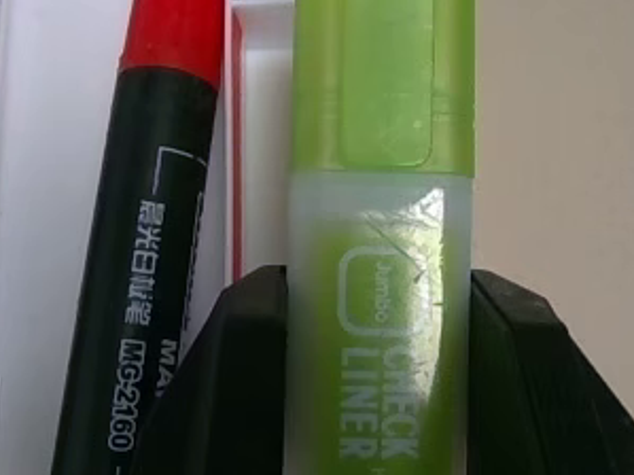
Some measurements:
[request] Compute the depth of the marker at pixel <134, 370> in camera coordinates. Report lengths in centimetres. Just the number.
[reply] 13.1
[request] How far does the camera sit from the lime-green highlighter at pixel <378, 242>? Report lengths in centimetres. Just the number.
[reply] 10.8
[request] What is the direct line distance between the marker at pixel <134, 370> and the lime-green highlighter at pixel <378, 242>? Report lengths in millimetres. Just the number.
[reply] 47
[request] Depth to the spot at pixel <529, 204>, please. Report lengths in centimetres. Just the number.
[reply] 15.1
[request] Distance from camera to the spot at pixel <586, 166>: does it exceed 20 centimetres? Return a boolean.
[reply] False
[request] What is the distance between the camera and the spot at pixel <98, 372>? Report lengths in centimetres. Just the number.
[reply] 13.1
